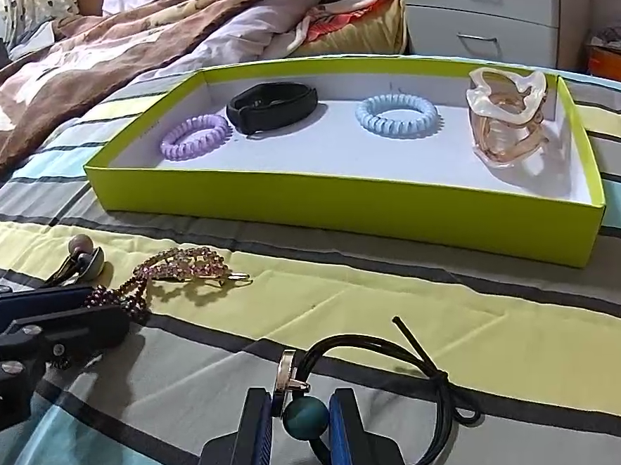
A gripper closing on the bead seen at column 304, row 417 needs an opening of about 13 millimeters.
Comparing the lime-green box with the bead seen at column 304, row 417, the nearer to the camera is the bead.
As the crow flies, the bead seen at column 304, row 417 to the lime-green box seen at column 425, row 201 is 101 millimeters.
